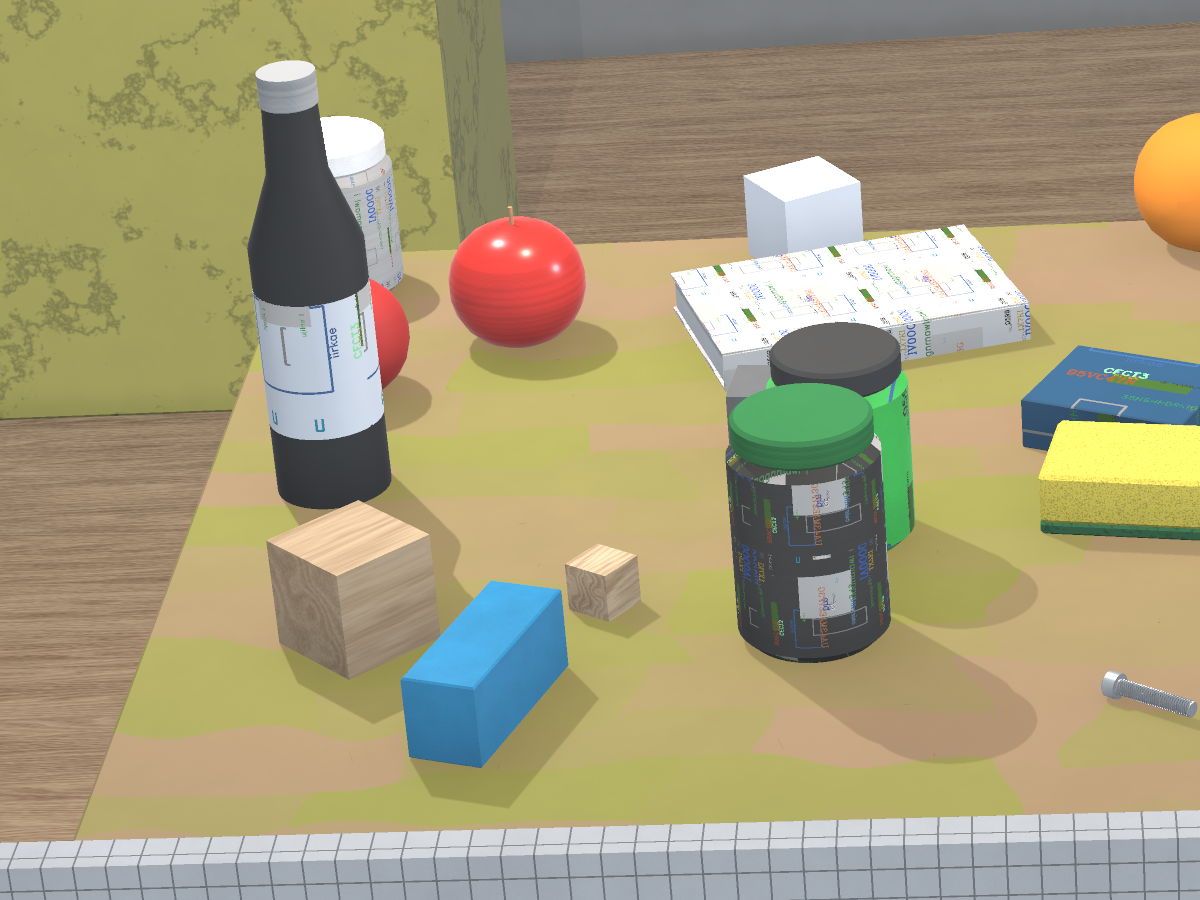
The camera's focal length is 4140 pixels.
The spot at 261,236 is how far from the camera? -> around 6.9ft
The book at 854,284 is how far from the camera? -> around 7.5ft
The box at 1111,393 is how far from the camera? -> around 7.0ft
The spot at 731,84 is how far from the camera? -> around 16.8ft
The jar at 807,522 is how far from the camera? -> around 6.3ft
